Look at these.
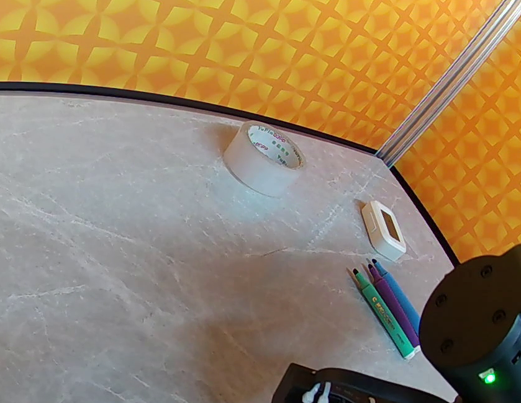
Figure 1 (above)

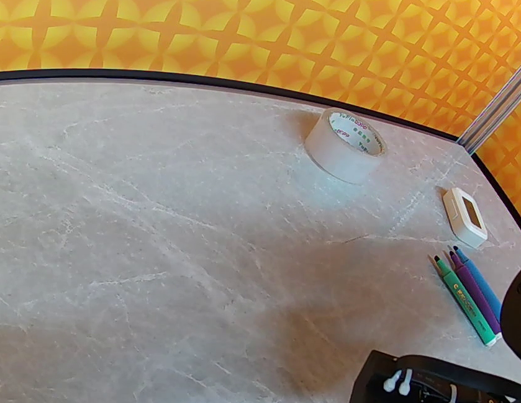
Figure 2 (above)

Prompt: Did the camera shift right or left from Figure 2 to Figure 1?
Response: right

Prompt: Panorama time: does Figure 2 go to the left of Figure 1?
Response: yes

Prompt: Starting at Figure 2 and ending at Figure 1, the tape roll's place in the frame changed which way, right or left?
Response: left

